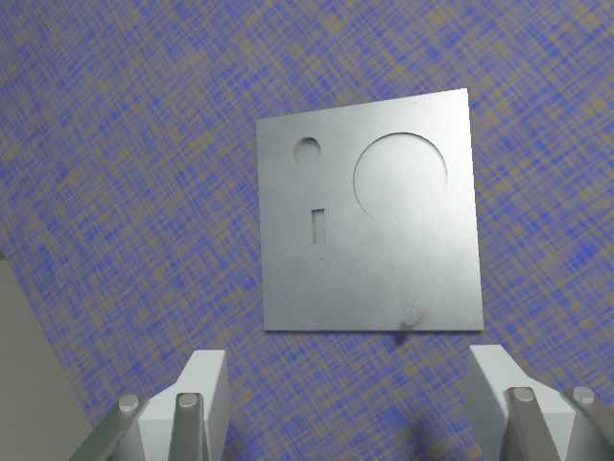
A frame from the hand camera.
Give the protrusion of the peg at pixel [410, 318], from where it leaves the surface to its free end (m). 0.03 meters
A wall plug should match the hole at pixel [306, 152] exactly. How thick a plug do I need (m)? 0.02 meters
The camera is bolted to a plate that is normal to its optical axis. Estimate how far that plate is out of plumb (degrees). 71 degrees
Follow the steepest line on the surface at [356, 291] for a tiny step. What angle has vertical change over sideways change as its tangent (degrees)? 0 degrees
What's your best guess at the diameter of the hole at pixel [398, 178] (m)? 0.05 meters
